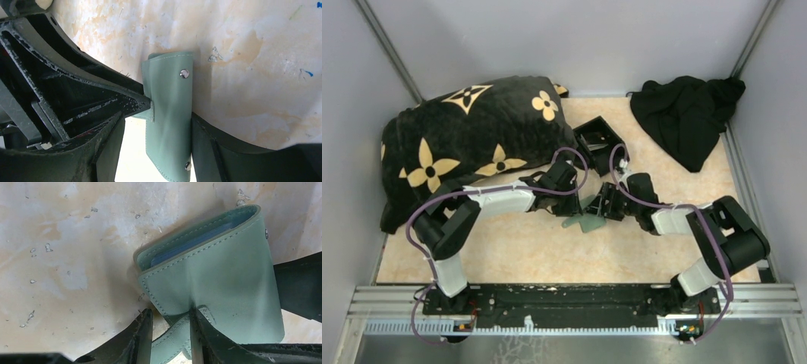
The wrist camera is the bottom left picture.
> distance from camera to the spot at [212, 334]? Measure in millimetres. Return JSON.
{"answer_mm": 97}
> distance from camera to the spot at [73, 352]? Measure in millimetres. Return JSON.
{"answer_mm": 142}
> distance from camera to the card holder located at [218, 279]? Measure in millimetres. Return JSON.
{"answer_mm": 136}
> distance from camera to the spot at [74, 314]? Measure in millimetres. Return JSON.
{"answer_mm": 132}
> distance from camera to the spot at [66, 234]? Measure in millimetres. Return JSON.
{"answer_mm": 115}
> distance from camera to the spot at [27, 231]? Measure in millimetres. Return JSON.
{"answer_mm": 108}
